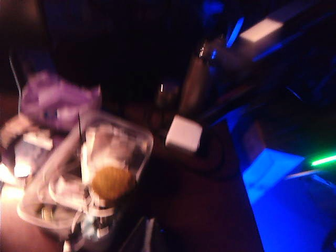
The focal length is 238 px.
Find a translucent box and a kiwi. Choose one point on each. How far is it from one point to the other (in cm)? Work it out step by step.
Translucent box: pixel (137, 137), depth ≈ 45.3 cm
Kiwi: pixel (111, 181), depth ≈ 36.6 cm
Gap across the image ≈ 6.9 cm
Depth gap = 45.3 - 36.6 = 8.7 cm
Straight-line distance = sqrt(gap across the image^2 + depth gap^2) = sqrt(6.9^2 + 8.7^2) = 11.1 cm
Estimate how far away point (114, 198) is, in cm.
36.3
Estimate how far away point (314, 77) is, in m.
1.730
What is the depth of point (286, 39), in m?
0.214
